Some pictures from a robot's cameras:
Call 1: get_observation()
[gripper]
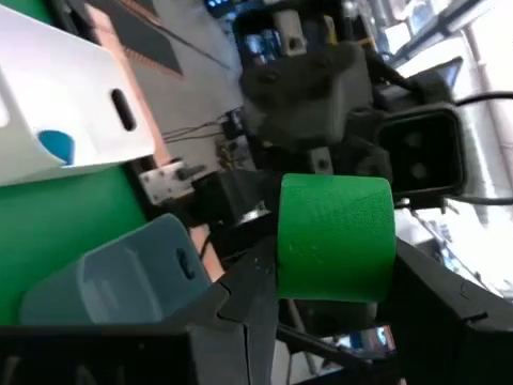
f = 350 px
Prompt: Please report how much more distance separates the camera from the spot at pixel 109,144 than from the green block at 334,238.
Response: 36.5 cm.

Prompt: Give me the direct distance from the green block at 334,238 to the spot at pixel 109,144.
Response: 42.4 cm.

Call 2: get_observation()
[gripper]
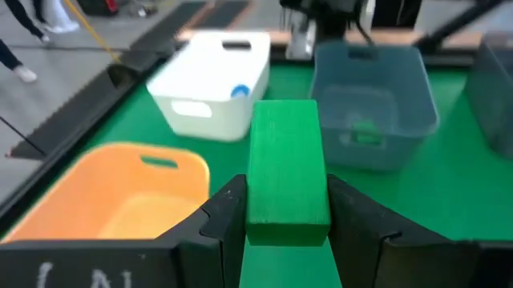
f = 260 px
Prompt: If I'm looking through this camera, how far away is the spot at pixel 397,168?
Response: 30.0 cm.

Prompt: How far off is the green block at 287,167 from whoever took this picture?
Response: 10.0 cm.

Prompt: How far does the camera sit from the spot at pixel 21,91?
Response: 220.0 cm.

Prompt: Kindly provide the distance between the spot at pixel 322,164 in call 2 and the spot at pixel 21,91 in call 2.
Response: 297.8 cm.

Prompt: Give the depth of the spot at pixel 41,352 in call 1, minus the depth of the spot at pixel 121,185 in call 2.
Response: -26.2 cm.

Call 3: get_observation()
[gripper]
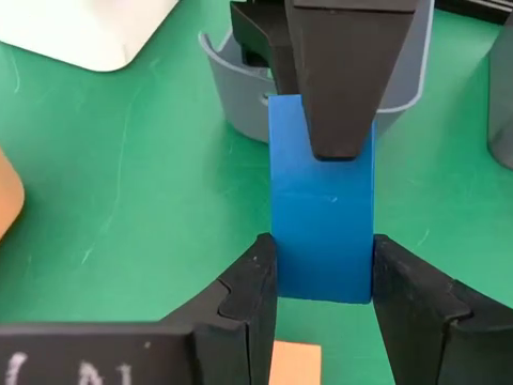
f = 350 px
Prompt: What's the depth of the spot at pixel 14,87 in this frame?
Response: 28.9 cm.

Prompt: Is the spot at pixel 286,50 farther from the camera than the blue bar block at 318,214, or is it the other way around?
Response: The spot at pixel 286,50.

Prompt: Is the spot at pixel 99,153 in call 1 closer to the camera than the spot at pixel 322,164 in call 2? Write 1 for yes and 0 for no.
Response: 0

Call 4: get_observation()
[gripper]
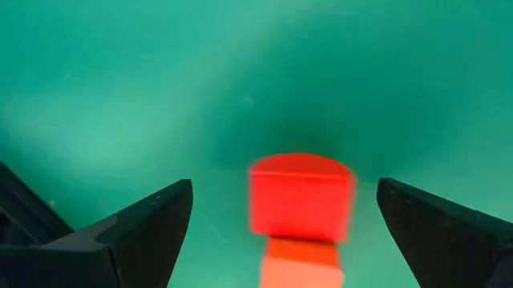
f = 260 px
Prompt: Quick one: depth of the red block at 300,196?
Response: 9.4 cm.

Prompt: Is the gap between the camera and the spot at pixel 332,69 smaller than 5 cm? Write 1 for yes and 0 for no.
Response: 0

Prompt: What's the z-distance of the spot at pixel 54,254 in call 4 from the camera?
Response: 4.5 cm.

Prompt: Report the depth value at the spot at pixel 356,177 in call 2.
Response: 31.7 cm.

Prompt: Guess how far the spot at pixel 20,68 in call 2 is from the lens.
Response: 231.8 cm.

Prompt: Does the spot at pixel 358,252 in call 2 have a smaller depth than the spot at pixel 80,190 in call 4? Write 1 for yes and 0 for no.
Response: 1

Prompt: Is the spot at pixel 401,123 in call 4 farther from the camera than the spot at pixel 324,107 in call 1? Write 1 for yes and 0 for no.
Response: 0

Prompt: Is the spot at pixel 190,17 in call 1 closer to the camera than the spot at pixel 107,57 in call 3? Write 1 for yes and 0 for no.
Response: 0

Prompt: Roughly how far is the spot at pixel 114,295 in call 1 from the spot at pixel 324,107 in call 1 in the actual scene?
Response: 36.9 cm.

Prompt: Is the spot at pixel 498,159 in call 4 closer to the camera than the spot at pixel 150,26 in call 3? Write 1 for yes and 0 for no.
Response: 1

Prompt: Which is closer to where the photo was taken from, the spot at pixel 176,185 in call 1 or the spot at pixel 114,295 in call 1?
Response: The spot at pixel 114,295 in call 1.

